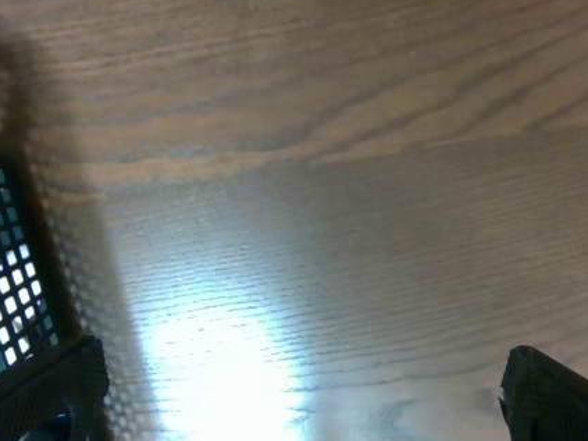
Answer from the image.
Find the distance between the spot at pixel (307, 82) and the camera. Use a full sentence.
Seen from the camera, the spot at pixel (307, 82) lies at a depth of 28.8 centimetres.

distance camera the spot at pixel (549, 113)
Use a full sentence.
The spot at pixel (549, 113) has a depth from the camera of 29.1 centimetres.

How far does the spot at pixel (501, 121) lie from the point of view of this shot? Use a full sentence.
Measured from the camera, the spot at pixel (501, 121) is 29.2 centimetres away.

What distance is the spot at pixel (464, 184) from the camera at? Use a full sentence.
The spot at pixel (464, 184) has a depth from the camera of 30.0 centimetres.

